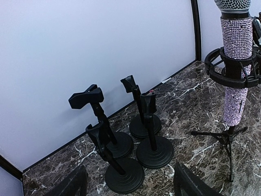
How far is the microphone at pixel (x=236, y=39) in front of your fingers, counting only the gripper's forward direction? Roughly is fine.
70 millimeters from the fingertips.
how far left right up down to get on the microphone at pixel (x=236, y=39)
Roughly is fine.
Shift it 121 millimeters right and 102 millimeters up.
